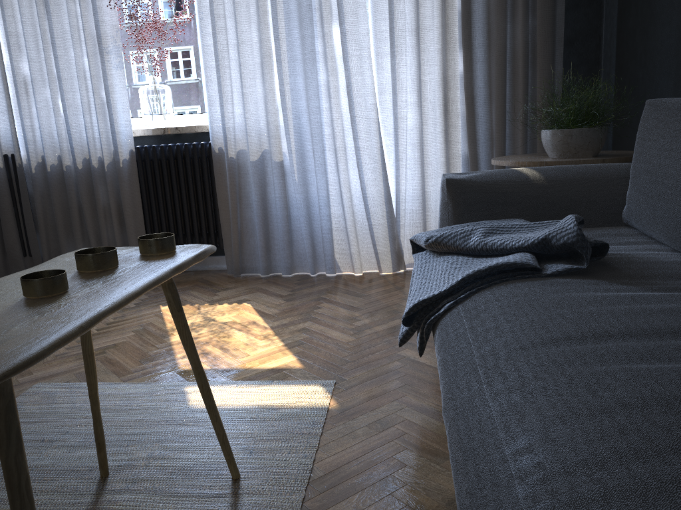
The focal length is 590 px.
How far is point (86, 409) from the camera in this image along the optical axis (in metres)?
1.74

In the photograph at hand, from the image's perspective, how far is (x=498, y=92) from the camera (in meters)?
2.92

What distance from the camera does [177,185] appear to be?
3280 millimetres

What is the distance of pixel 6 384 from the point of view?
26.9 inches

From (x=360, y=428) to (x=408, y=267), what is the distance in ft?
5.77

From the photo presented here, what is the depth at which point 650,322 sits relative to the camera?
0.98 m

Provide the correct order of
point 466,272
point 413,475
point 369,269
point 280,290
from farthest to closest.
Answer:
point 369,269 → point 280,290 → point 466,272 → point 413,475

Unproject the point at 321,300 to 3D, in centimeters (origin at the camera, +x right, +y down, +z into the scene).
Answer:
(-9, 17, 273)

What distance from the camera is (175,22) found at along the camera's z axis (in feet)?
10.6

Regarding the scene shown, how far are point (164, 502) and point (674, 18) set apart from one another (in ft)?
7.81

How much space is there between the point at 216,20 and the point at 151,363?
5.98 ft

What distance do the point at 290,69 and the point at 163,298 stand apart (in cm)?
132

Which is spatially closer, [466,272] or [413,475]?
[413,475]

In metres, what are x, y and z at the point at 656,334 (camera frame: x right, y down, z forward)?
(0.50, 0.11, 0.94)

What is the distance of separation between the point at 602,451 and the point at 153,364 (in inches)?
67.4

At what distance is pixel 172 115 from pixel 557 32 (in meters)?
2.10

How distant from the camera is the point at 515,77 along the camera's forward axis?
115 inches

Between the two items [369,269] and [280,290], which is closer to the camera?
[280,290]

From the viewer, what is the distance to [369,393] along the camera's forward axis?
1740mm

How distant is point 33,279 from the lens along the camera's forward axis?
91cm

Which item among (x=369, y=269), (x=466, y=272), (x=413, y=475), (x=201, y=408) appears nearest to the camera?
(x=413, y=475)

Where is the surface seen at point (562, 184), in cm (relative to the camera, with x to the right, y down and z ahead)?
(71, -26, 189)

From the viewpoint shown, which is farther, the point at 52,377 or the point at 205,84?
the point at 205,84
